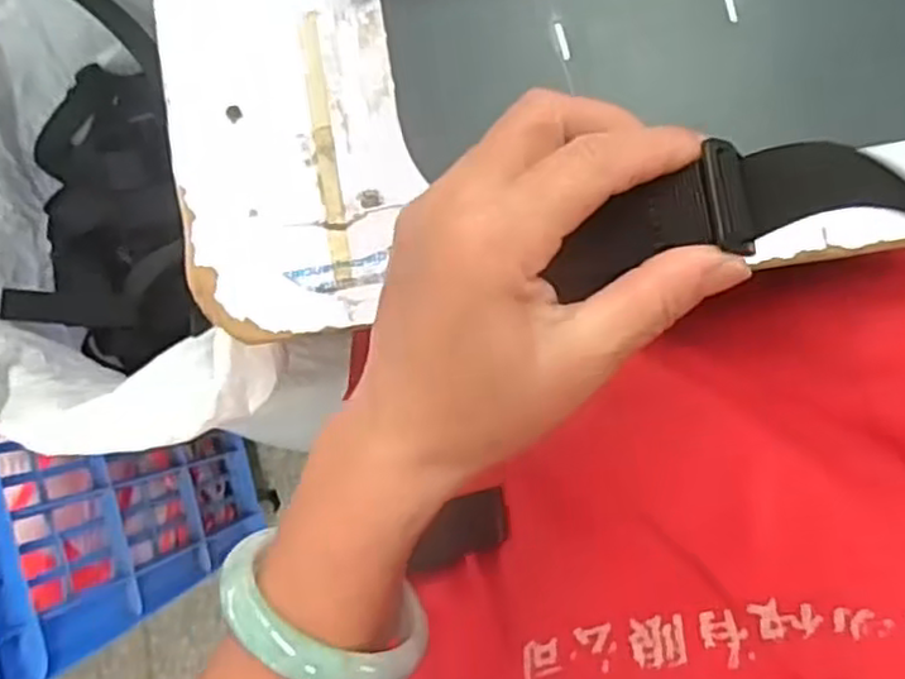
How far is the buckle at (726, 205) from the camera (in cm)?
24.0
